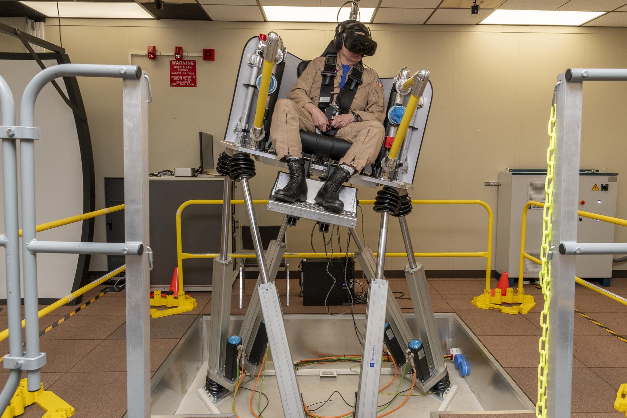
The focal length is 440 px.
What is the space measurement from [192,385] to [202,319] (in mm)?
595

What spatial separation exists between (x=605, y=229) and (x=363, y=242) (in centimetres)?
277

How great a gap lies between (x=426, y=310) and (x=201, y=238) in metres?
2.48

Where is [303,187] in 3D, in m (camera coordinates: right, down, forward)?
(-0.06, -0.12, 2.60)

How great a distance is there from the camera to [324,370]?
3.73 meters

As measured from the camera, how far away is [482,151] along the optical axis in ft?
17.6

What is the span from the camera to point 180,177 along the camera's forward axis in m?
4.63

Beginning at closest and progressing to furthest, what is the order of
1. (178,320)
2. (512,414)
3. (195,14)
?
1. (512,414)
2. (178,320)
3. (195,14)

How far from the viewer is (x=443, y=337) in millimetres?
4065

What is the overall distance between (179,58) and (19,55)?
5.26 feet

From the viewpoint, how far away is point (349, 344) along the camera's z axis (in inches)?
159

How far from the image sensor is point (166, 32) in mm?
5203

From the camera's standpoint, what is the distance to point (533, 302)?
422 cm

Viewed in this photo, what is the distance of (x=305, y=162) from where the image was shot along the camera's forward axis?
2.90 metres

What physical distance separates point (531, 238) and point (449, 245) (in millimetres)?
935

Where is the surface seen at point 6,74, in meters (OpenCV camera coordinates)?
(-2.76, -1.21, 4.11)

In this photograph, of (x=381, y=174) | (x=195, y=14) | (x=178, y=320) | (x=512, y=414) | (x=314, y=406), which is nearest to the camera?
(x=512, y=414)

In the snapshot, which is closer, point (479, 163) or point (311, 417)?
point (311, 417)

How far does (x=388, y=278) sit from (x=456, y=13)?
123 inches

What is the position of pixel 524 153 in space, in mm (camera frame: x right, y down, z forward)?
(2580, -680, 5356)

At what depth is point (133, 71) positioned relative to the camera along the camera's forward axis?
1.22 m

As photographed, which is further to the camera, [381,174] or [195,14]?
[195,14]
